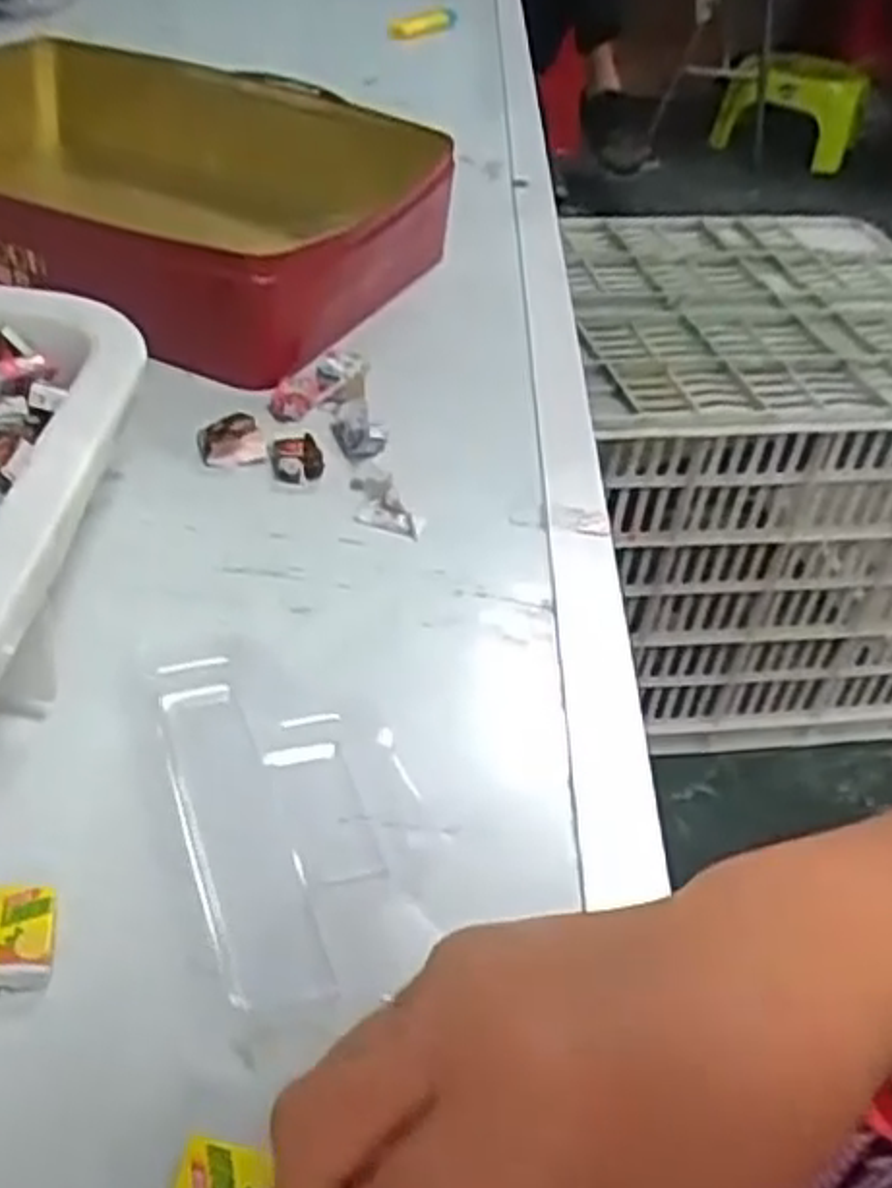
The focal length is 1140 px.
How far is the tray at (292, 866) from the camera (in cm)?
33.2
